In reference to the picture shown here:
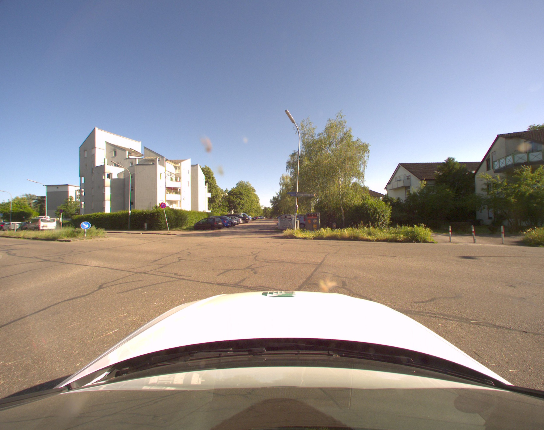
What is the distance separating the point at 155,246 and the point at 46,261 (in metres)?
4.22

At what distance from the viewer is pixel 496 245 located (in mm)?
10380

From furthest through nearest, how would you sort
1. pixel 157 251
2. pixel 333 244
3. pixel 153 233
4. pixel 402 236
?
1. pixel 153 233
2. pixel 402 236
3. pixel 333 244
4. pixel 157 251

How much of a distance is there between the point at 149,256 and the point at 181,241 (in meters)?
5.55

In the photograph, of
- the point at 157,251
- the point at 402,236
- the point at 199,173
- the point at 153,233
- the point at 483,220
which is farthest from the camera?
the point at 199,173

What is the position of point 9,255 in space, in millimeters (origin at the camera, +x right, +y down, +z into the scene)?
(-12929, 1982, 9881)

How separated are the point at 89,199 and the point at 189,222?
2613cm

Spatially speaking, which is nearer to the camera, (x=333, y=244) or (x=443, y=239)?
(x=333, y=244)

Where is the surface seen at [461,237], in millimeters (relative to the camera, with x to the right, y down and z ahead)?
(12222, 1510, 13368)

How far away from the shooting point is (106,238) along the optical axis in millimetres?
16320

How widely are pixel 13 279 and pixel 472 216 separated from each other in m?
38.9

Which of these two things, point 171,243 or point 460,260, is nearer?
point 460,260

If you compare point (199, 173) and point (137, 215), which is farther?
point (199, 173)

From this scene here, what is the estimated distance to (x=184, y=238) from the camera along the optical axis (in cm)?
1650

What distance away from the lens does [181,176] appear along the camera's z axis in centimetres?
4688

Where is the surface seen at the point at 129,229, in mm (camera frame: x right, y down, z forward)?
(-20000, 2105, 27874)

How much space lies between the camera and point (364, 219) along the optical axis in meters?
18.0

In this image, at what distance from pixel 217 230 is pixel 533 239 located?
23544 mm

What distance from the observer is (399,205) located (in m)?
27.7

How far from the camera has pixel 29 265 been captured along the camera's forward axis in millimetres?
7395

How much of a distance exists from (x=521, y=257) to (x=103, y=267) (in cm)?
1403

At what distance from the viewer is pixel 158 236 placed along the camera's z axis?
18385 mm

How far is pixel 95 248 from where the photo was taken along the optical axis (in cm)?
1144
